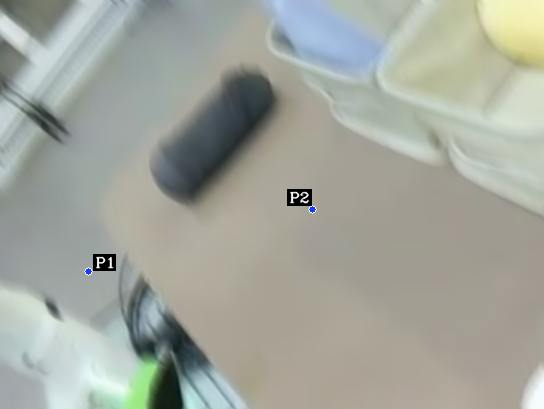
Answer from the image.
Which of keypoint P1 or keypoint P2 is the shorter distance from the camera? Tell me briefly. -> Closer: keypoint P2
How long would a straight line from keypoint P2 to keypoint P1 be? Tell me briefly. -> Close to 240.0 cm.
